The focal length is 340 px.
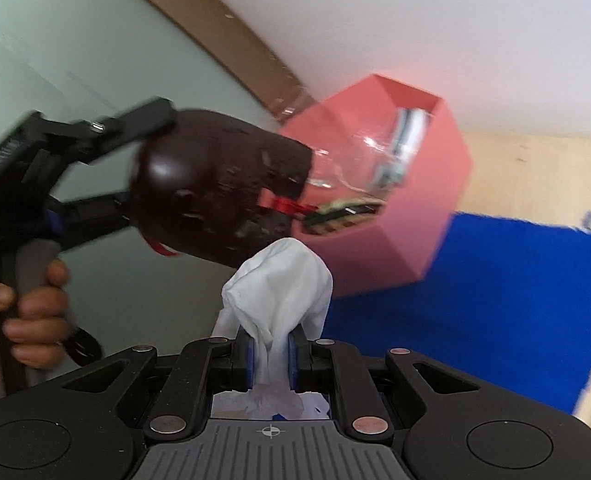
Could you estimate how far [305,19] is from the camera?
325 millimetres

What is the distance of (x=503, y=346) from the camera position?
0.619 feet

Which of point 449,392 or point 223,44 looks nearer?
point 449,392

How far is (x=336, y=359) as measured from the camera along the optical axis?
0.274 feet

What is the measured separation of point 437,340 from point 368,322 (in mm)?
63

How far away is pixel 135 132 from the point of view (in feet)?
0.504

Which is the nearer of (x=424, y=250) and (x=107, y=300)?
(x=424, y=250)

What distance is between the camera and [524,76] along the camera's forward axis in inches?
9.04

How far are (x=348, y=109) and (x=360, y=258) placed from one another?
21.4 centimetres

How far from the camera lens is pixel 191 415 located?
57mm

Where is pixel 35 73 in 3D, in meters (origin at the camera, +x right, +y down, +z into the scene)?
(-0.284, -0.188, 0.267)

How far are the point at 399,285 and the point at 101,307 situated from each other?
0.329 m

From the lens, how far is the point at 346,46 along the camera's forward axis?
1.095 feet

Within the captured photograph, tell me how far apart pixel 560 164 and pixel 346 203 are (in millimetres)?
194

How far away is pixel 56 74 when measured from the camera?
0.283 metres

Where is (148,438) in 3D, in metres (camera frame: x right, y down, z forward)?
(-0.026, 0.035, 0.050)

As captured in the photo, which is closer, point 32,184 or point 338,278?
point 32,184

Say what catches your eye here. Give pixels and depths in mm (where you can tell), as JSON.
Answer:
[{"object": "dark container", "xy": [219, 185]}, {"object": "white cloth", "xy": [278, 286], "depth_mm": 115}, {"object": "pink box", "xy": [389, 240], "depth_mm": 224}]
